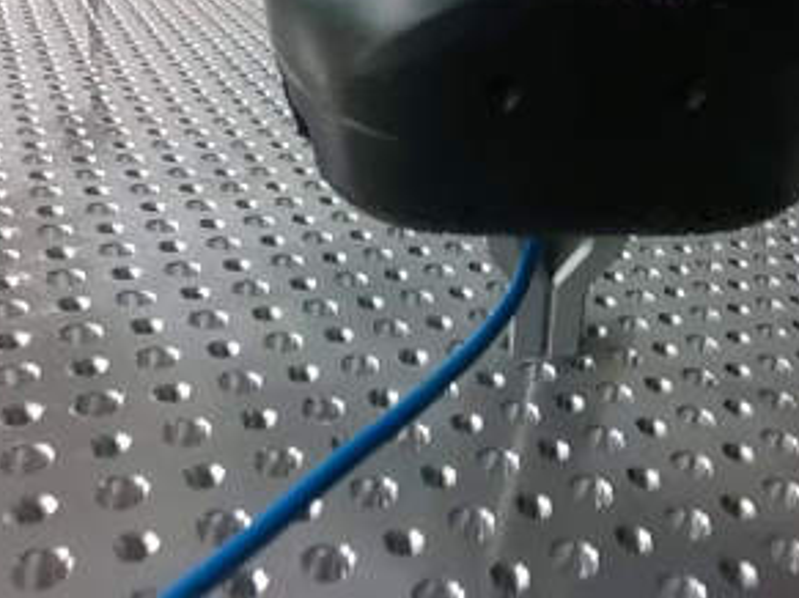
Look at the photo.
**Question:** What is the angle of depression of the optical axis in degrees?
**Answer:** 28 deg

